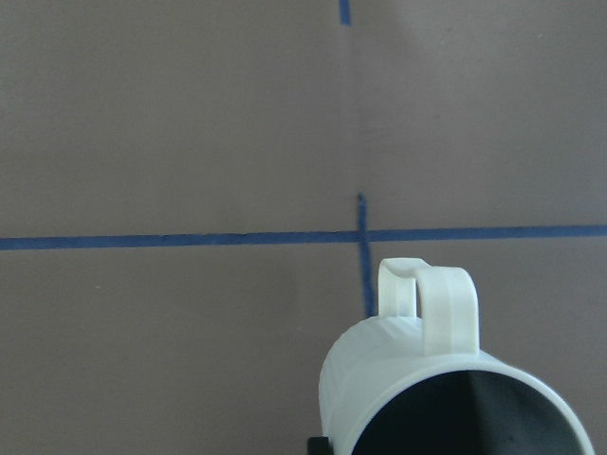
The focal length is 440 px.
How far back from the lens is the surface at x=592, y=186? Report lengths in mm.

around 388 millimeters

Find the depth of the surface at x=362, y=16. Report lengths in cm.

around 42 centimeters

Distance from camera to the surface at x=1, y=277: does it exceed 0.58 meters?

no

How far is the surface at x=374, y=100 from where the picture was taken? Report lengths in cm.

around 40 centimeters

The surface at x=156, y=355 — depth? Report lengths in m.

around 0.34 meters

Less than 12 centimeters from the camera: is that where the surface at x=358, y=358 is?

no

